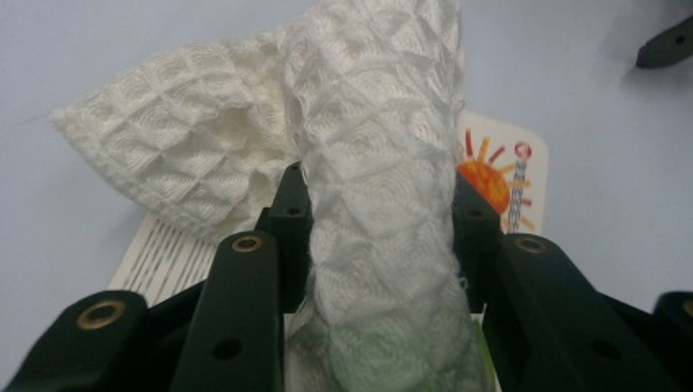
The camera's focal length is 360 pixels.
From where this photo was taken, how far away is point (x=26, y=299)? approximately 11.6 centimeters
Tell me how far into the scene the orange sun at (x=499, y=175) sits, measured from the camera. approximately 12.9 centimeters
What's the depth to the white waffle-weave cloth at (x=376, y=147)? approximately 7.5 centimeters
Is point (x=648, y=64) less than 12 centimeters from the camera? no
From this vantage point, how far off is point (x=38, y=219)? approximately 12.4 centimeters
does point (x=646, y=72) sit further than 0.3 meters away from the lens no
